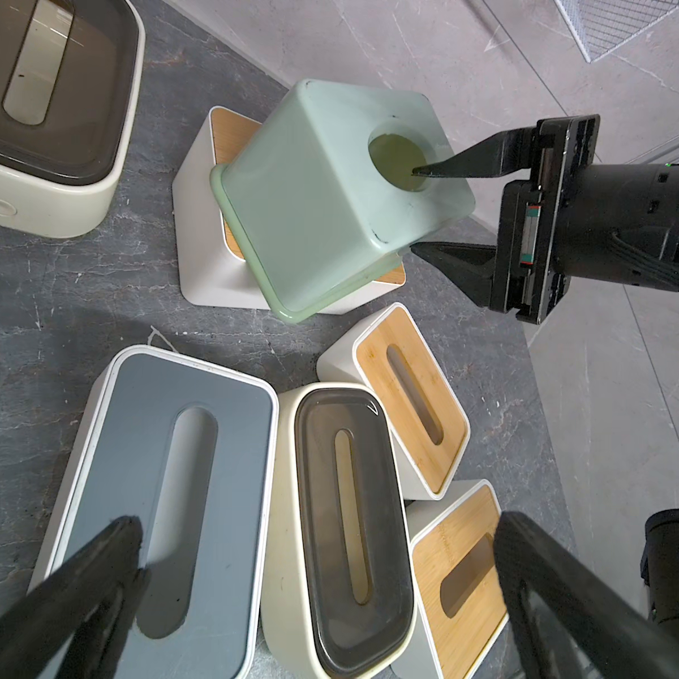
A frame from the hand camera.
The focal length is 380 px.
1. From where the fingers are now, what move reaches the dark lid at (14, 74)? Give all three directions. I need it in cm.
Left 19.7 cm; up 11.2 cm; forward 22.3 cm
